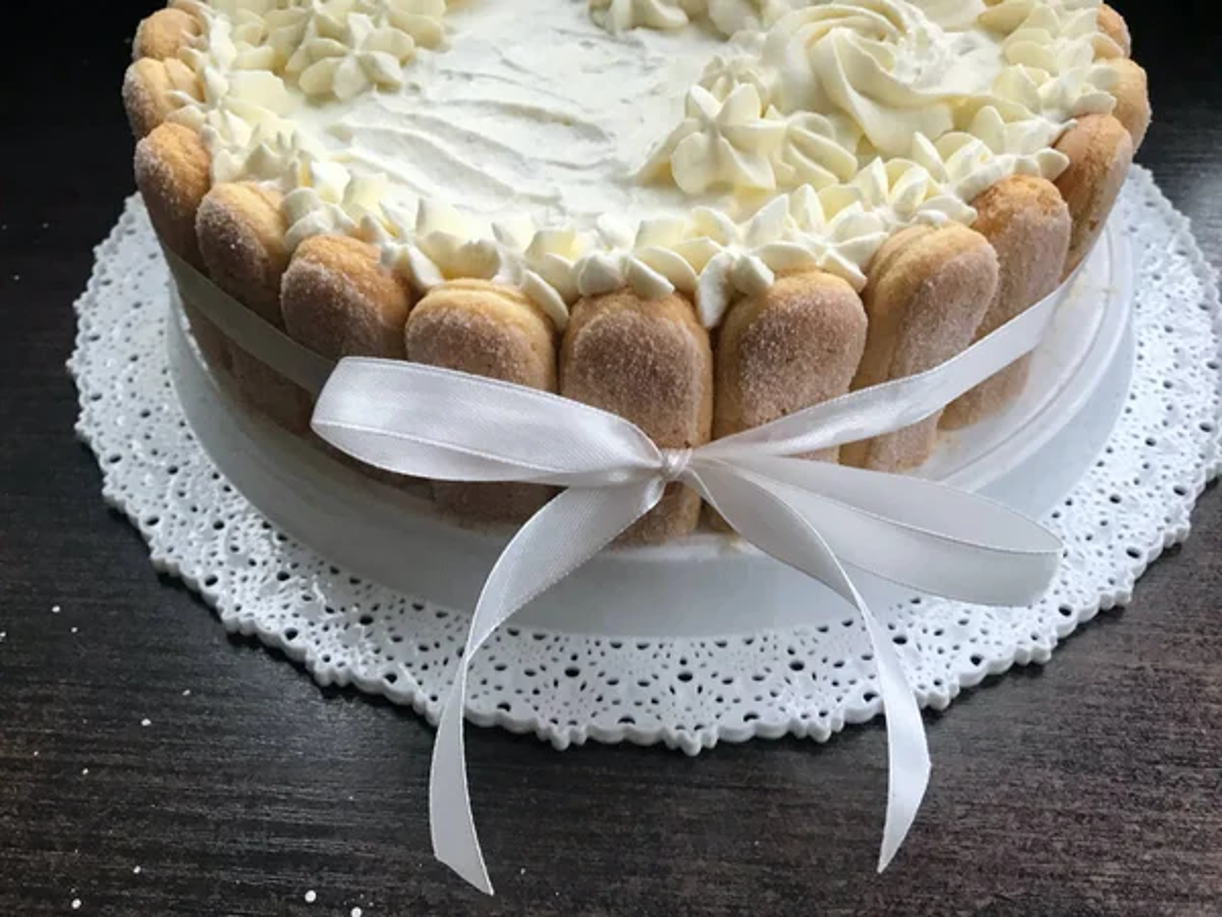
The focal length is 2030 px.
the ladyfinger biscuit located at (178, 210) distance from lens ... 0.518 meters.
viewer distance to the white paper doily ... 0.505 meters.
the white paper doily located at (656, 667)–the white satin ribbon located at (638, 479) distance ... 0.053 meters.
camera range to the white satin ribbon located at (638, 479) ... 0.480 meters.
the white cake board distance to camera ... 0.505 meters.
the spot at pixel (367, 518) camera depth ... 0.525 meters.
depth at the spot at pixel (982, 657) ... 0.508 meters.
